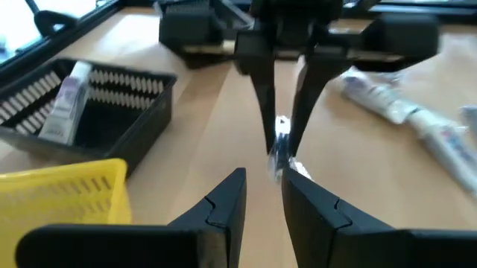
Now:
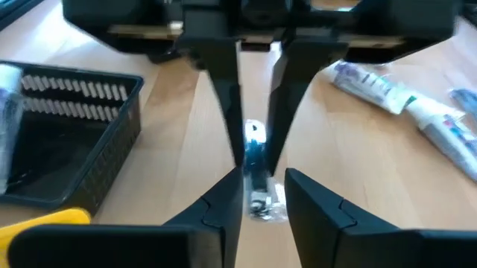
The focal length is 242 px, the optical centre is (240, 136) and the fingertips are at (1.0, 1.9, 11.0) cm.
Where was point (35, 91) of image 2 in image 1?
[97, 83]
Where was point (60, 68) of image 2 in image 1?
[119, 65]
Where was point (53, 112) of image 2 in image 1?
[107, 101]
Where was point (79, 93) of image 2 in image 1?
[128, 86]
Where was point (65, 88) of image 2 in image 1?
[118, 82]
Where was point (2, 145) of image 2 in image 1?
[72, 118]
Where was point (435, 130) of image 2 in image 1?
[432, 140]
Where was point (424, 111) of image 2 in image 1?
[423, 121]
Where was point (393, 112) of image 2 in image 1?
[394, 122]
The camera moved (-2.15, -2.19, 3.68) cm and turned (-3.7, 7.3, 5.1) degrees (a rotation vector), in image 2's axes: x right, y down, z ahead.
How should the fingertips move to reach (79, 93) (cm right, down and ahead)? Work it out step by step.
Match in image 1: (128, 86)
Lens distortion: small
Corrected for the turn = (128, 86) rotated by (3.7, -7.3, -5.1) degrees = (81, 78)
Shift in y = 78 - 93 = -15 px
Pixels from centre = 78 - 136 = -58 px
Depth = (focal length · move down - pixels from centre · move ahead) / shift = (242 · (-2.19) - (-58) · 3.68) / (-15) = (-529.98 - (-213.44)) / (-15) = -316.54 / (-15) = 21.1 cm
Right of the camera ≈ -14.2 cm
Down from the camera ≈ -3.8 cm
Offset = (right, down, depth) - fingertips = (-14.2, -3.8, 21.1) - (1.0, 1.9, 11.0) = (-15.2, -5.7, 10.1) cm
Between the fingers? no
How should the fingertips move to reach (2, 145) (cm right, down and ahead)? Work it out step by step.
Match in image 1: (72, 118)
Lens distortion: small
Corrected for the turn = (72, 118) rotated by (3.7, -7.3, -5.1) degrees = (19, 118)
Shift in y = 118 - 145 = -27 px
Pixels from centre = 118 - 136 = -18 px
Depth = (focal length · move down - pixels from centre · move ahead) / shift = (242 · (-2.19) - (-18) · 3.68) / (-27) = (-529.98 - (-66.24)) / (-27) = -463.74 / (-27) = 17.2 cm
Right of the camera ≈ -17.1 cm
Down from the camera ≈ 0.7 cm
Offset = (right, down, depth) - fingertips = (-17.1, 0.7, 17.2) - (1.0, 1.9, 11.0) = (-18.1, -1.2, 6.2) cm
Between the fingers? no
